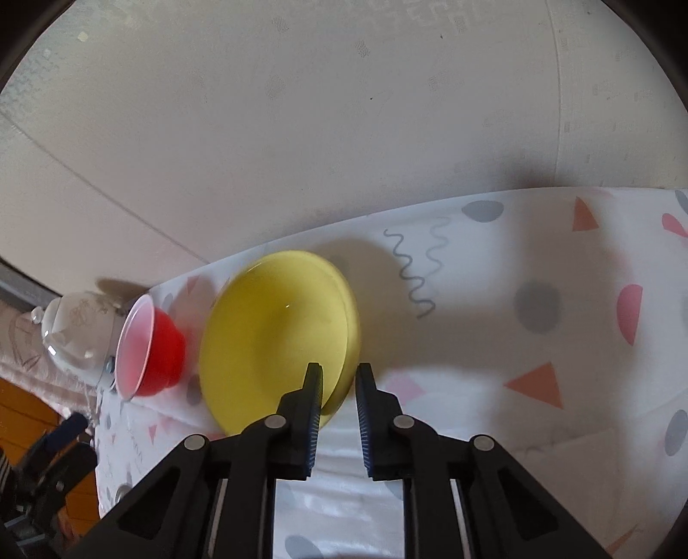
line length the spot at pixel (477,288) to the yellow bowl at (274,335):
14.1 cm
the yellow bowl at (274,335) vs the spot at pixel (337,345) nearer camera:
the spot at pixel (337,345)
closer to viewer the spot at pixel (477,288) vs the spot at pixel (367,324):
the spot at pixel (477,288)
camera-to-spot at pixel (373,118) distance:
13.8 cm
the spot at pixel (344,99) camera depth:
12.6 cm
the spot at pixel (377,330) depth value:
16.4 cm
